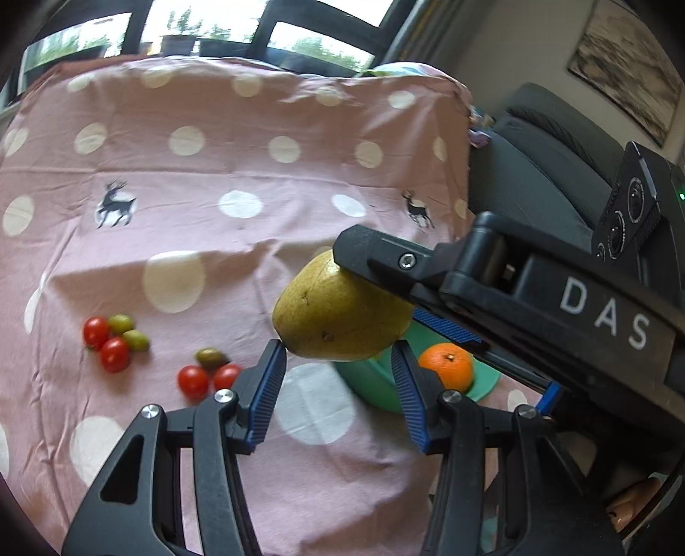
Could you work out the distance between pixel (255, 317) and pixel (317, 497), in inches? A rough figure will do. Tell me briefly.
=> The Euclidean distance from pixel (255, 317) to pixel (317, 497) measures 7 inches.
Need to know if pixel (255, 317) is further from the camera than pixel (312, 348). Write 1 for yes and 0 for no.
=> 1
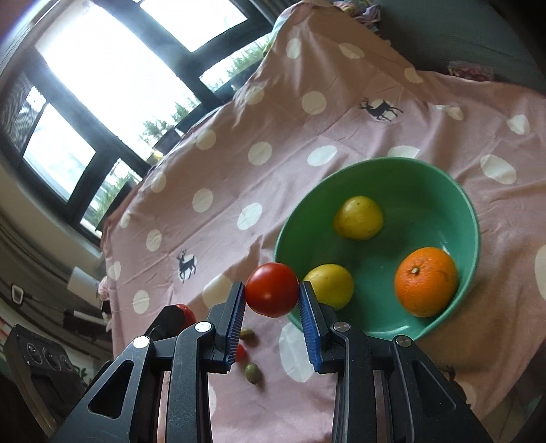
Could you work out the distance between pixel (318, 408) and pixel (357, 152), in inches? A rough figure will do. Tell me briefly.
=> The Euclidean distance from pixel (318, 408) to pixel (357, 152) measures 16 inches.
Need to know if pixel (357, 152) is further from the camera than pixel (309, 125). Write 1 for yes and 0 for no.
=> 0
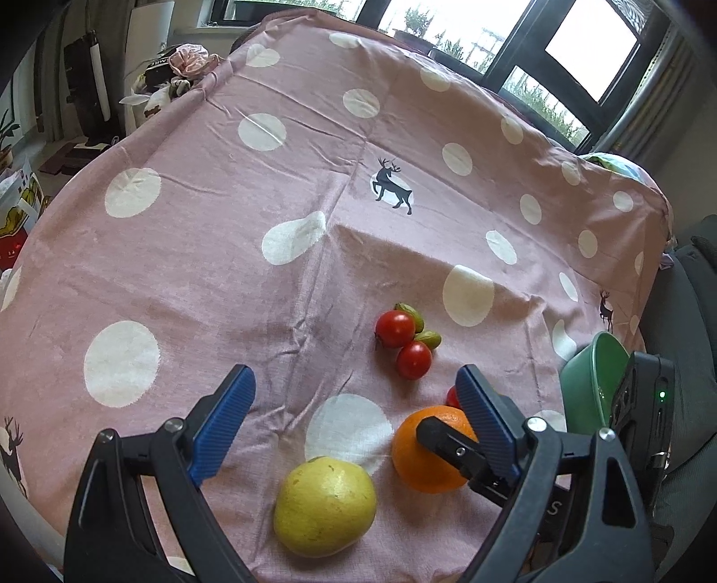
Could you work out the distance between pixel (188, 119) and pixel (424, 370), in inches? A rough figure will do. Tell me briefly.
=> The Euclidean distance from pixel (188, 119) to pixel (424, 370) measures 15 inches.
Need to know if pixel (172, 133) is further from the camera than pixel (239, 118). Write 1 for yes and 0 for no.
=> 0
